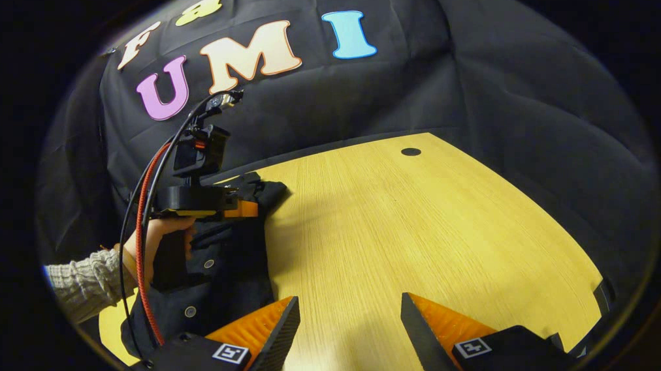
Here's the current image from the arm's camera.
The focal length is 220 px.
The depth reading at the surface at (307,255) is 10.5 inches.
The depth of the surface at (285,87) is 27.8 inches.
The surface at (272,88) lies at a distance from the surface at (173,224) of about 27.2 inches.
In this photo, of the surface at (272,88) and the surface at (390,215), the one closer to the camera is the surface at (390,215).
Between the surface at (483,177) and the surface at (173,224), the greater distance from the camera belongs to the surface at (483,177).
